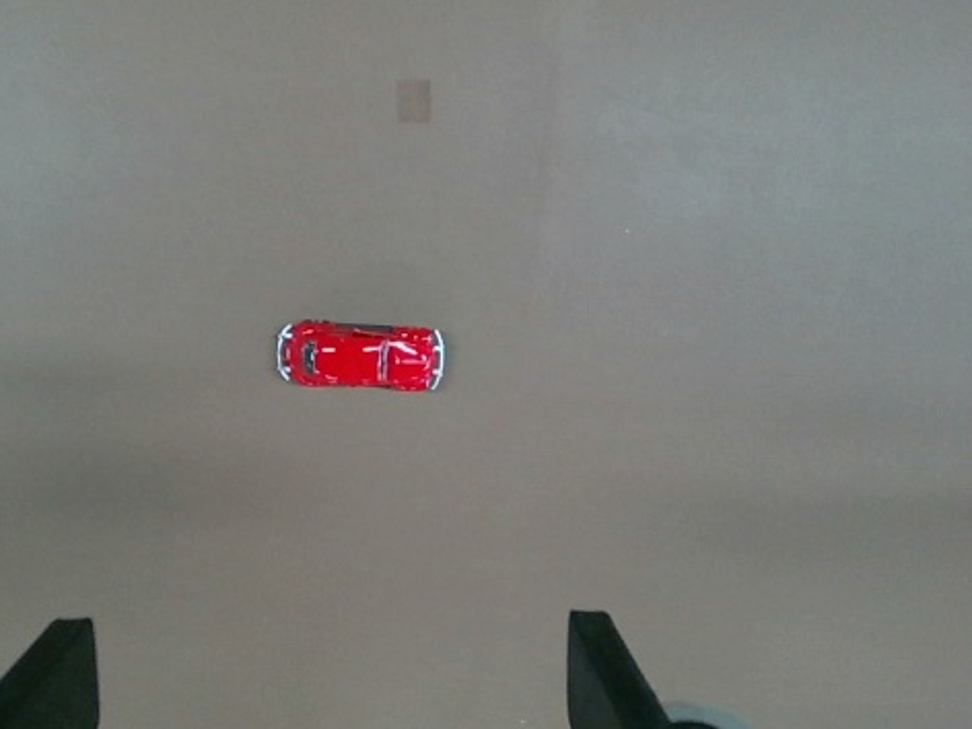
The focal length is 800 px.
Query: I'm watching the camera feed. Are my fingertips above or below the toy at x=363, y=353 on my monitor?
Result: Below
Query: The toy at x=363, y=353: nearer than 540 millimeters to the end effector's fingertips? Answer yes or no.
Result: Yes
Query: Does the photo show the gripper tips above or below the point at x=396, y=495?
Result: Below
